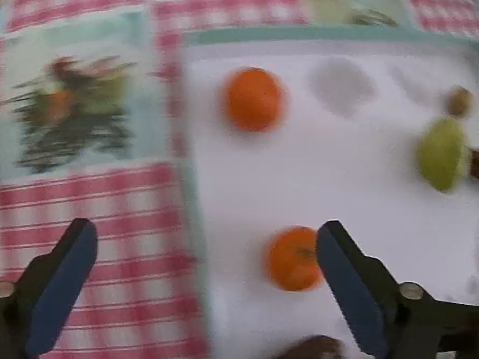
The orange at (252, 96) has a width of thirty-five millimetres.
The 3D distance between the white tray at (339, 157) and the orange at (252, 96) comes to seventy-four millimetres.
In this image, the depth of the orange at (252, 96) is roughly one hundred eighty-two millimetres.
